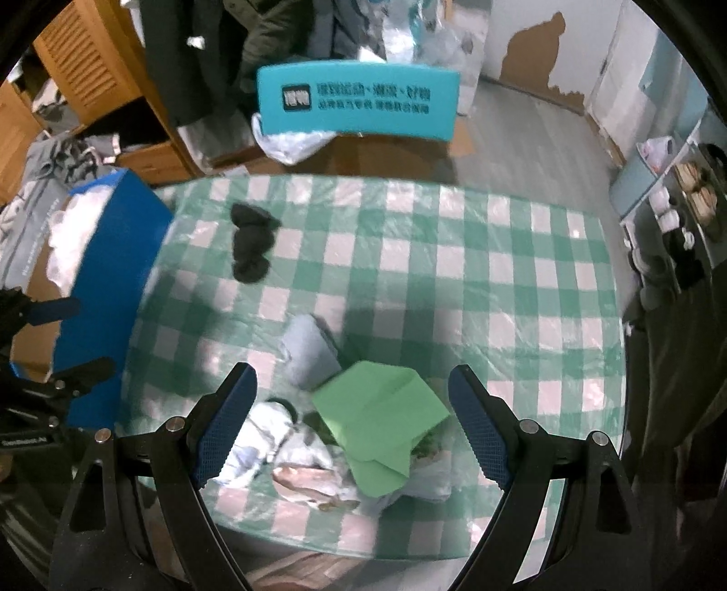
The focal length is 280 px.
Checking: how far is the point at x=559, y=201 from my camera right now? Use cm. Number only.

73.0

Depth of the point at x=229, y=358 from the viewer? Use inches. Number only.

10.3

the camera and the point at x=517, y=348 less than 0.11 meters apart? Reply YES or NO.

NO

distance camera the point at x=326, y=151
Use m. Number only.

0.486

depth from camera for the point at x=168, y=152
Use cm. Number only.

68.1

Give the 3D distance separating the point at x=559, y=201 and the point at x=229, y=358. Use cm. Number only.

103.2

